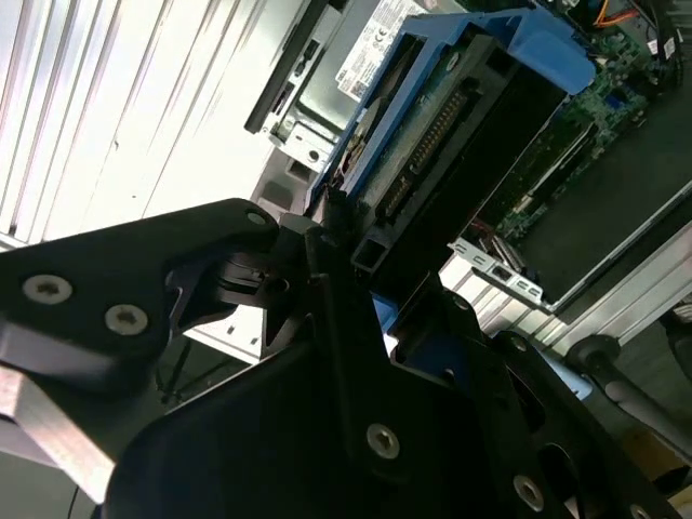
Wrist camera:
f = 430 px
How far off is the disk at pixel (x=433, y=130) from whoever took this picture? 0.117 m
Tell me the distance from the camera to point (x=102, y=107). 0.488 m
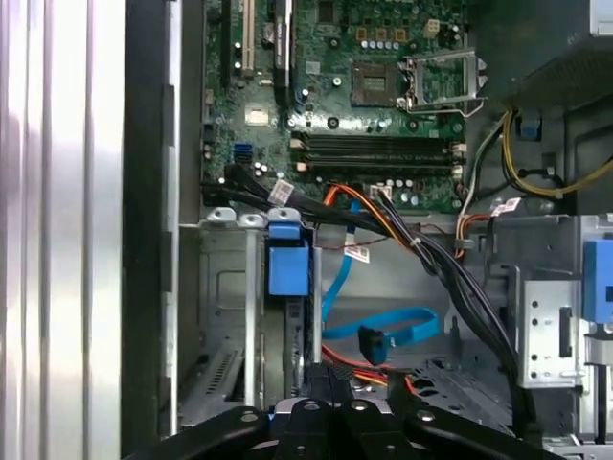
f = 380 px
How far off is the bracket at pixel (x=288, y=267) from whoever took this picture? 0.210 m
Tell me the distance from the camera to point (x=492, y=136). 0.350 m
